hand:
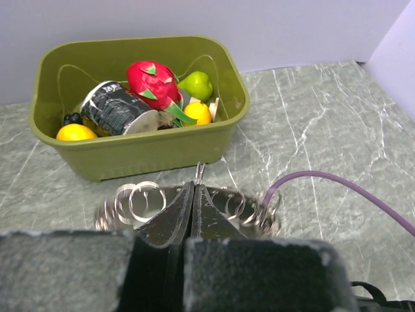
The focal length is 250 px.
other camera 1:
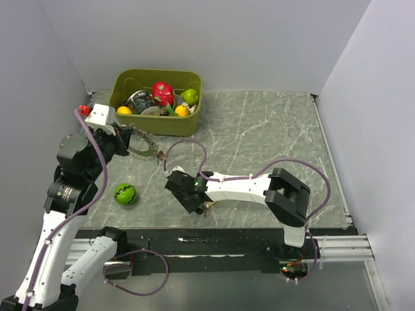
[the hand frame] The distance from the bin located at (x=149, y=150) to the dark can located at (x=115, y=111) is 8.8 cm.
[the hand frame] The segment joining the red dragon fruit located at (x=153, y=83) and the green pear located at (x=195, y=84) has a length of 14.2 cm.
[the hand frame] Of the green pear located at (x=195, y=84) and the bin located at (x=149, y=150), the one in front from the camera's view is the bin.
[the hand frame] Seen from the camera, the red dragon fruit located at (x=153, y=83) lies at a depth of 49.8 cm.
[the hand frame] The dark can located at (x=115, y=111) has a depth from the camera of 43.4 cm.
